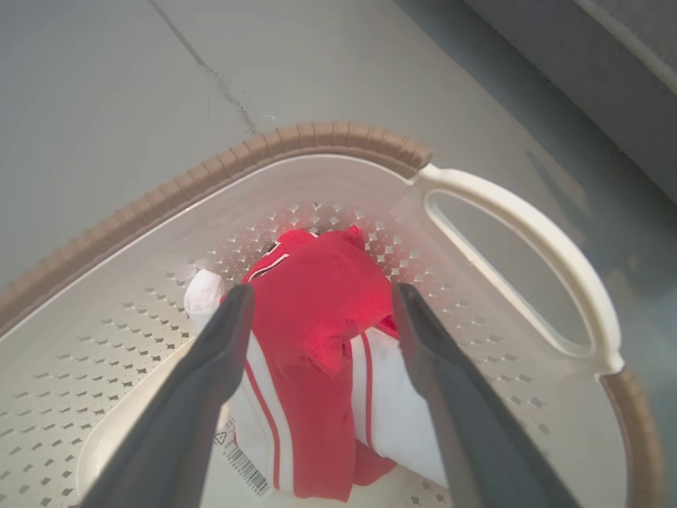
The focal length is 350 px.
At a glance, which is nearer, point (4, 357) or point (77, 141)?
point (4, 357)

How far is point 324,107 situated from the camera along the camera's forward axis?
0.360 metres

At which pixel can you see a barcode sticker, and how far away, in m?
(243,465), 0.243 m

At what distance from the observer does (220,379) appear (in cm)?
7.6

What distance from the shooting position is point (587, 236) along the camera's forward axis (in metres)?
0.352

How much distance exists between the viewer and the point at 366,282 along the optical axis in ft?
0.638

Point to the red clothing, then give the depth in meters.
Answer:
(315, 331), 0.176 meters

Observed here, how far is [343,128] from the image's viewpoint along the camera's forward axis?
154 millimetres

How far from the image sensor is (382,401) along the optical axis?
0.219 metres

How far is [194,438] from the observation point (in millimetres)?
62

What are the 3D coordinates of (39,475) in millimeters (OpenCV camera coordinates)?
(-185, 137, 192)

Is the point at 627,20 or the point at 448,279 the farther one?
the point at 627,20

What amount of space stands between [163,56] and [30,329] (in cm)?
32.7

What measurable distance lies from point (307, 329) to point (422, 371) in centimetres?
10.6

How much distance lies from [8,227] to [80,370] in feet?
0.644

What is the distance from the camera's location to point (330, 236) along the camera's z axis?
0.202 metres

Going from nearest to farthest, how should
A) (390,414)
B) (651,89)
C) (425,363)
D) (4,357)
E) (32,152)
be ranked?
(425,363), (4,357), (390,414), (651,89), (32,152)

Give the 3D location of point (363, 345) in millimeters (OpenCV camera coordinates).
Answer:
(16, 58, 218)

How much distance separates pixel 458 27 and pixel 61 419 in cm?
53.7
